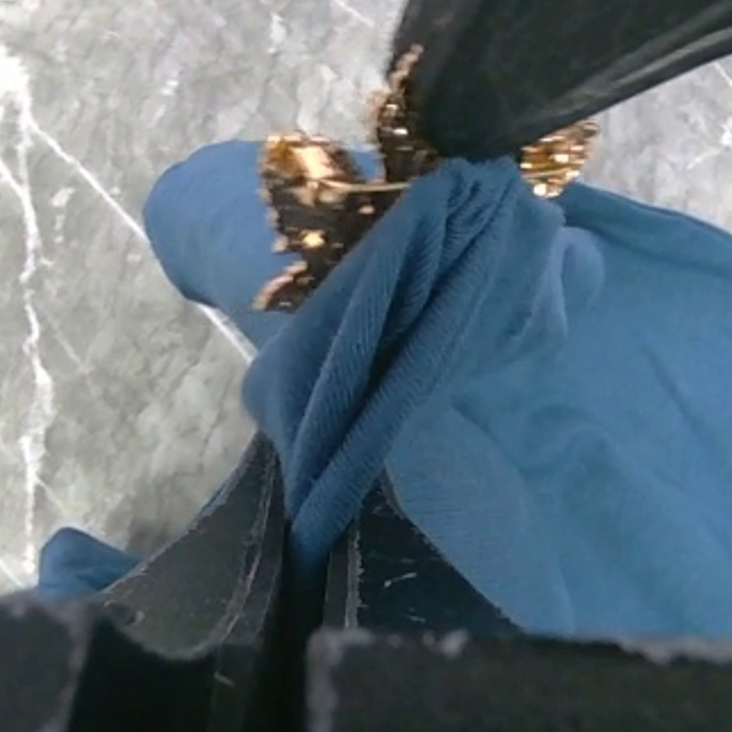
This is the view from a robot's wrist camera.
To set a cup down right next to the garment seen at (651, 433), which side of the image should it go on, left or right? Answer: right
Would a small pan to the left move the garment seen at (651, 433) closer to the edge of the picture? Answer: yes
